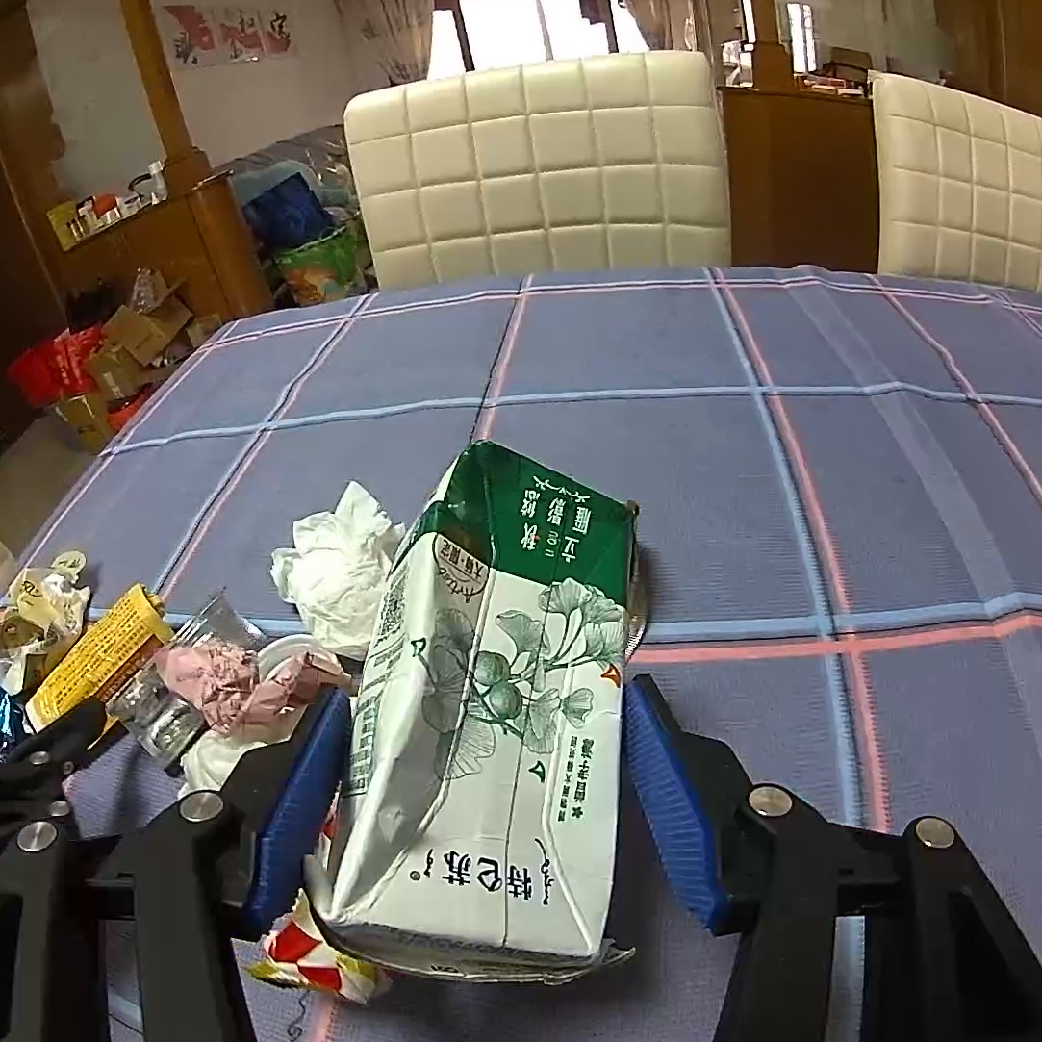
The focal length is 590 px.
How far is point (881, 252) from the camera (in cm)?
52.1
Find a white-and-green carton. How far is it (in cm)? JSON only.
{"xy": [471, 855], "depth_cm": 8.5}
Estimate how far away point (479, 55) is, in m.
4.18
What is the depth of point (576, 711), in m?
0.11
